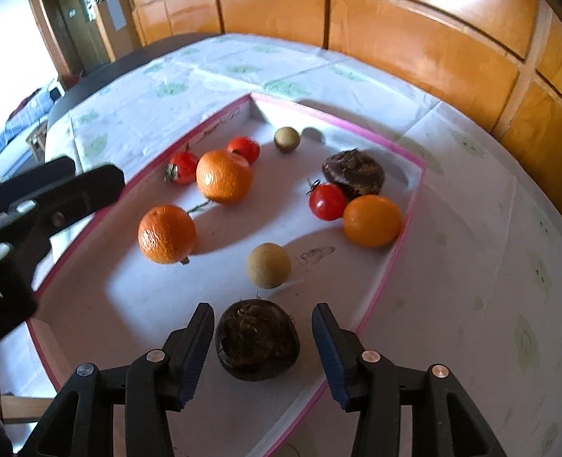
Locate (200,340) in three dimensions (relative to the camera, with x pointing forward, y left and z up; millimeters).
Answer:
(84, 31, -43)

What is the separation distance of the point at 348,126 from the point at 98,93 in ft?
1.740

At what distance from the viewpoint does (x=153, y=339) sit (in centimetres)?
13.0

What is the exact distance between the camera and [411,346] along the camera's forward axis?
0.433ft

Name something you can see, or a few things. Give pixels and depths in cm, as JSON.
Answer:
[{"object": "rough round fruit", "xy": [257, 339], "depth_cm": 11.0}, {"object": "orange", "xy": [372, 220], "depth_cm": 14.4}, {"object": "small ball fruit", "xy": [268, 265], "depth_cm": 13.6}, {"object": "tomato", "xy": [326, 201], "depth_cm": 16.0}, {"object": "tray", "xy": [388, 268], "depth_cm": 12.9}]

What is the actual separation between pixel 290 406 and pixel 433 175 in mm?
236

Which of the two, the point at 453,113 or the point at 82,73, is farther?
the point at 82,73

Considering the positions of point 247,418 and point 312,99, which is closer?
point 247,418

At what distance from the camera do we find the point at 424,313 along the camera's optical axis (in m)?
0.143

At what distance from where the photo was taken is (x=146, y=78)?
36.9 centimetres

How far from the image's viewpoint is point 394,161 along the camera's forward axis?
19.2 centimetres

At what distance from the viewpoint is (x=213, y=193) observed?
0.162 m

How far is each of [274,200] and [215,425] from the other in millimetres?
159

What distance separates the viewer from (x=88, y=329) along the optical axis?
0.419ft

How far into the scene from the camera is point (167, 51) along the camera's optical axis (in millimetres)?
472

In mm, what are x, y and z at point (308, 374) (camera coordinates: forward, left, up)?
(123, -17, -83)

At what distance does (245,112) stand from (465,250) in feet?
0.820

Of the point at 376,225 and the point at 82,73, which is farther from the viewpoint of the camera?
the point at 82,73
